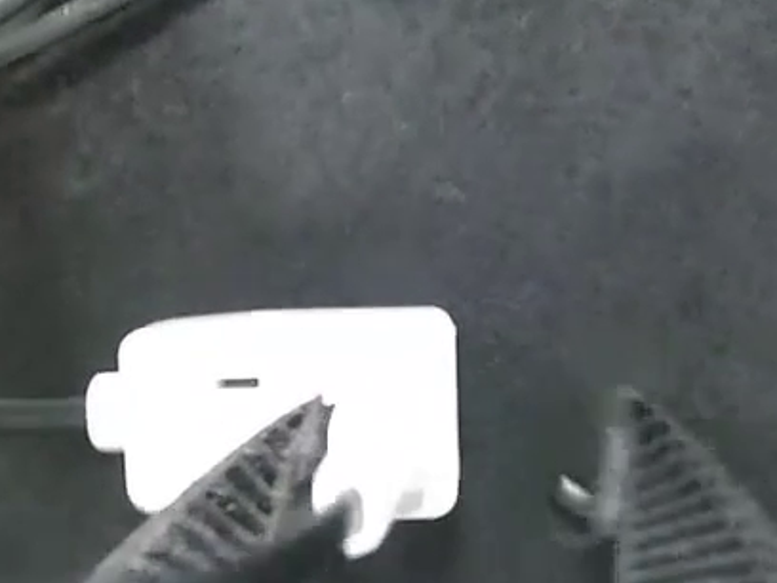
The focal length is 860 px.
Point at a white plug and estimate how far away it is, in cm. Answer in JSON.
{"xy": [195, 385], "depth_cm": 14.0}
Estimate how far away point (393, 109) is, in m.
0.145
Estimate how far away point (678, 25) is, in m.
0.140
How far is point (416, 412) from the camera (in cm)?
13.6
